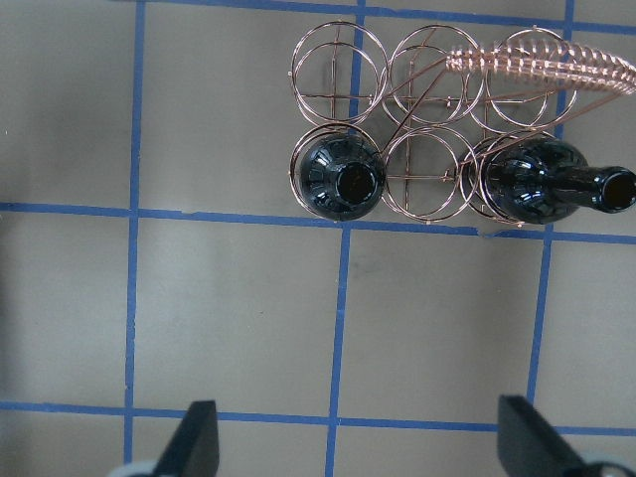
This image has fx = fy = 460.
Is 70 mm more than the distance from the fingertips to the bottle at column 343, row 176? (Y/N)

N.

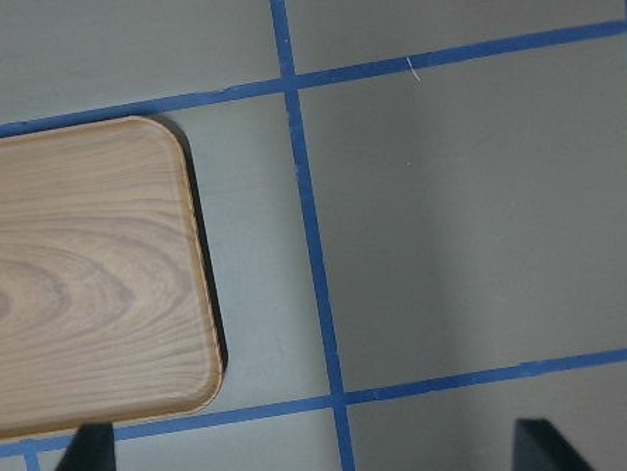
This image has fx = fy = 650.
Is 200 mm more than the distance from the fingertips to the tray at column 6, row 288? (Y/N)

N.

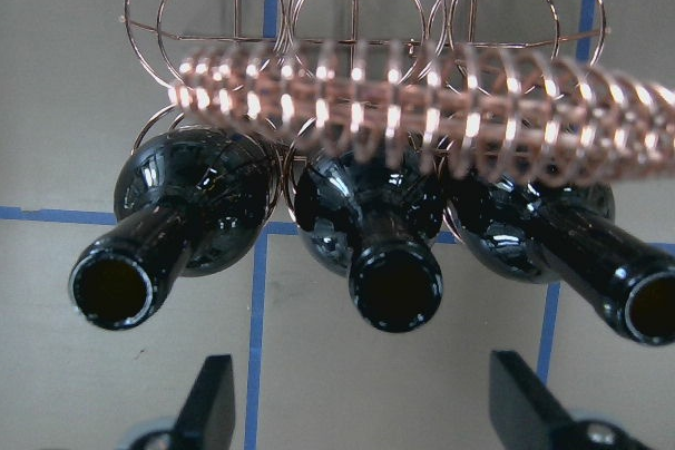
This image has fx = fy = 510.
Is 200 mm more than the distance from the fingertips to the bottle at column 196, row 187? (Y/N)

Y.

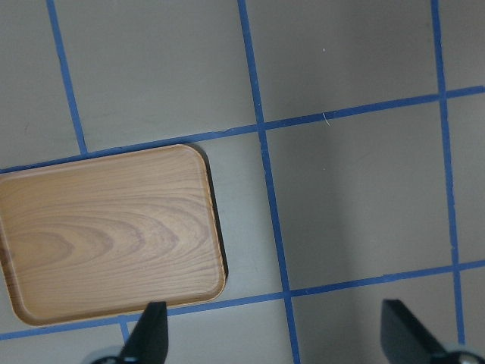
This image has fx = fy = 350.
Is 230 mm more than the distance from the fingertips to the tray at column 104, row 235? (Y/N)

N.

